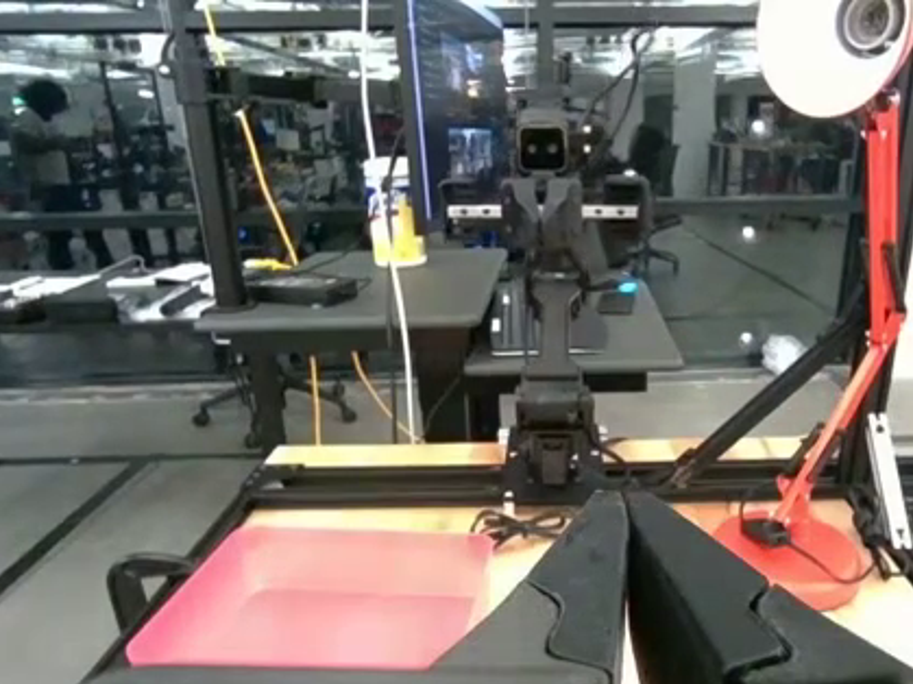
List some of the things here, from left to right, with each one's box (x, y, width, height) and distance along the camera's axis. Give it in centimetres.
pink plastic tray: [126, 525, 366, 144], 68.2 cm
black desk: [194, 248, 312, 201], 120.1 cm
yellow and white container: [364, 157, 63, 111], 140.6 cm
black desk: [464, 285, 220, 155], 121.6 cm

